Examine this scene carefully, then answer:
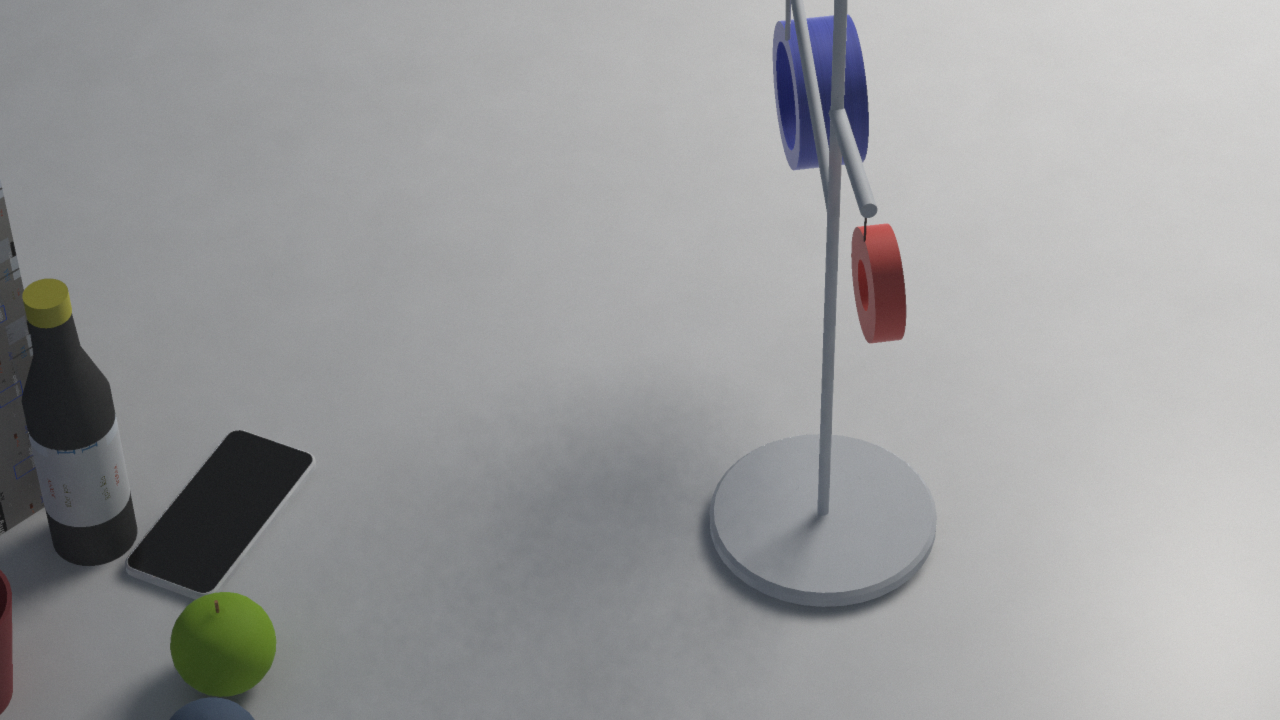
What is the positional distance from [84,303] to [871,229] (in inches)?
29.40

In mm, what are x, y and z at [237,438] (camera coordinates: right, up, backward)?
(-292, -57, -2207)

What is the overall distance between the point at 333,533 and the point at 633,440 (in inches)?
9.06

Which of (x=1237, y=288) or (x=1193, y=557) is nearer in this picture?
(x=1193, y=557)

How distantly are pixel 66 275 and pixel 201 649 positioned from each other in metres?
0.46

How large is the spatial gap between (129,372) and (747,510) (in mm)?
486

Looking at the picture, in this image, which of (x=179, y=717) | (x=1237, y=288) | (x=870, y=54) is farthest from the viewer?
(x=870, y=54)

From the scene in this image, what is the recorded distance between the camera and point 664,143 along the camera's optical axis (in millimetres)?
2455

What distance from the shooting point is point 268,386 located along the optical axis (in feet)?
7.41

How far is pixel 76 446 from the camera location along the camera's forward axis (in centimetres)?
204.9

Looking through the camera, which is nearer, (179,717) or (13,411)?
(179,717)

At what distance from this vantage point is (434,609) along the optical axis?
2094 millimetres

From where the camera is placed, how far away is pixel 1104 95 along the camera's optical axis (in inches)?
98.01

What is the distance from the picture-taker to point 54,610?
2.10 metres

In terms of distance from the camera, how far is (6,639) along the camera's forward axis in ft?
6.53

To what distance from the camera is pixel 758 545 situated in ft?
6.93

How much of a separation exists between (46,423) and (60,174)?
1.487 feet

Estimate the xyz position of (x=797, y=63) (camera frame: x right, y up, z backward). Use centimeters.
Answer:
(10.7, 20.1, -206.0)

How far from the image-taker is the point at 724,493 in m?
2.15

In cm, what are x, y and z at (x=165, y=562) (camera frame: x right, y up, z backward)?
(-33.1, -14.1, -211.9)

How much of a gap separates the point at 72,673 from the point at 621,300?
522mm

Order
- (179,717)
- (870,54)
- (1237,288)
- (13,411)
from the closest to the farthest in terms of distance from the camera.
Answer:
(179,717)
(13,411)
(1237,288)
(870,54)
